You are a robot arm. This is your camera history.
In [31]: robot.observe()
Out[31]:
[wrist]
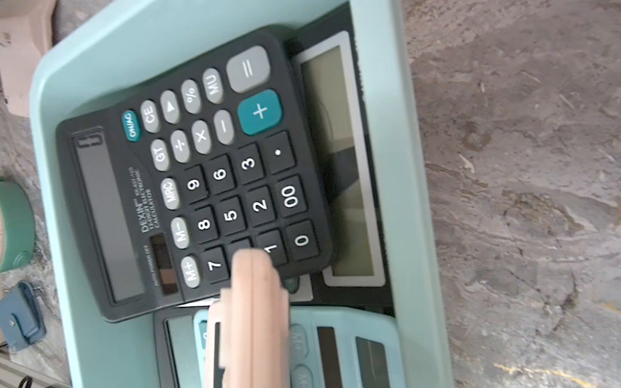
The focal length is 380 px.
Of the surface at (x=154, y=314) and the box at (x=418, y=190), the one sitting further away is the surface at (x=154, y=314).
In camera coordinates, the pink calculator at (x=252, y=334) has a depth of 7.9 centimetres.
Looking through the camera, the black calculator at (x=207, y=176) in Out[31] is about 20.4 centimetres away.
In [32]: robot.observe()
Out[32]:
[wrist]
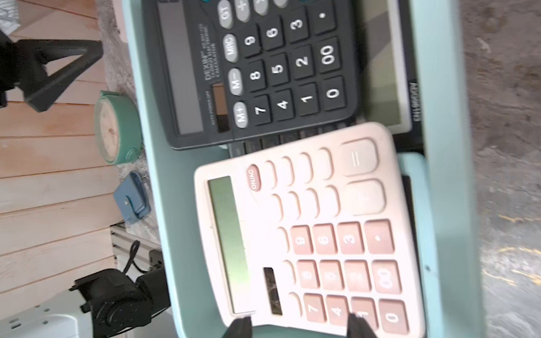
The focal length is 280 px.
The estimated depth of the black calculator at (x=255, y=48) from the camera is 18.8 centimetres.
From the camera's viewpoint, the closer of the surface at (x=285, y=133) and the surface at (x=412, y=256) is the surface at (x=412, y=256).
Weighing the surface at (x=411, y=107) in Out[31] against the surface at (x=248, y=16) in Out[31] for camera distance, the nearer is the surface at (x=411, y=107) in Out[31].
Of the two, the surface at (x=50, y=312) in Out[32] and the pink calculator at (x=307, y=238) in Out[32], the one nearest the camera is the pink calculator at (x=307, y=238) in Out[32].
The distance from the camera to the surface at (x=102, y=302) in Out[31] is 21.0 centimetres.
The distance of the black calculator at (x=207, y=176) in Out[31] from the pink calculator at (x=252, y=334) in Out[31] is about 13.8 centimetres.
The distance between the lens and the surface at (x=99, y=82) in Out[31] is 21.2 centimetres.
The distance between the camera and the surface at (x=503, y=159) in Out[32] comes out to 18.5 centimetres.
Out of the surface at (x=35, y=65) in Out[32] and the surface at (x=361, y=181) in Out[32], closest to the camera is the surface at (x=361, y=181) in Out[32].
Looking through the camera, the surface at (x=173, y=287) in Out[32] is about 23.2 centimetres away.
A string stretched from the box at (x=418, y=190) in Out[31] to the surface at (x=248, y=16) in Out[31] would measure 11.8 centimetres.
